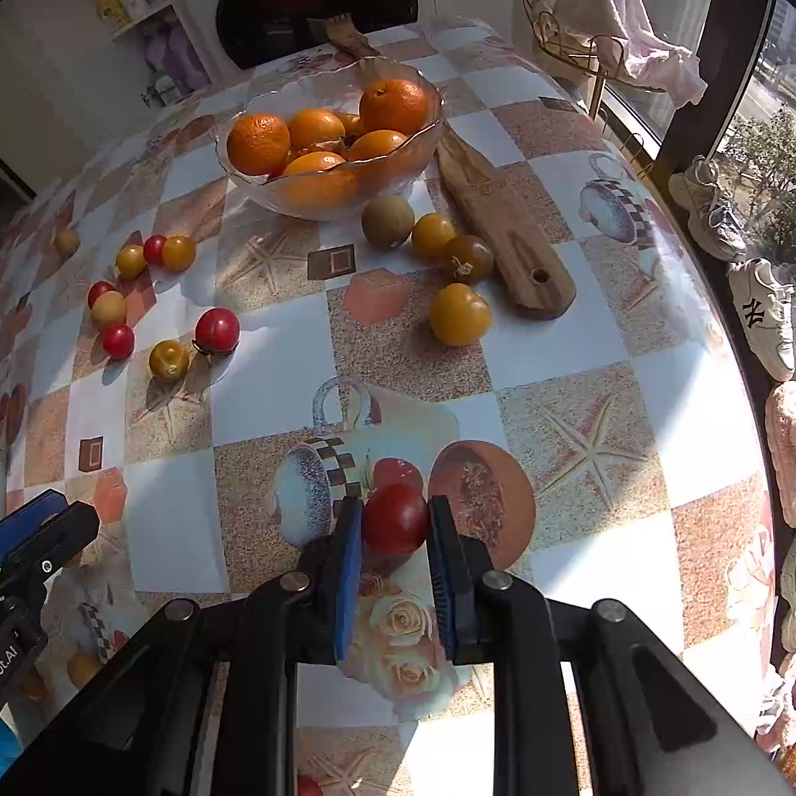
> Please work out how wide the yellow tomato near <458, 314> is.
about 2.4 cm
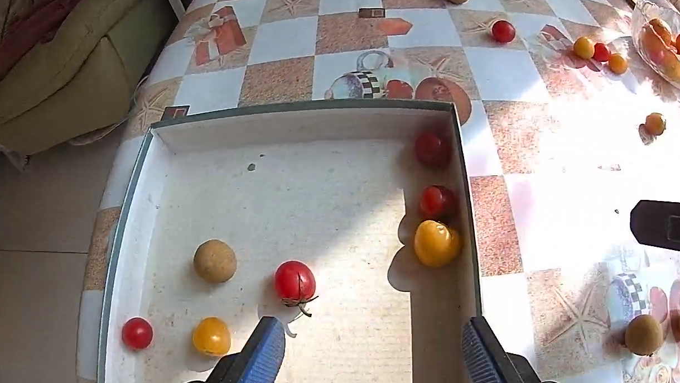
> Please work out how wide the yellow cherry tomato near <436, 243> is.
about 2.5 cm
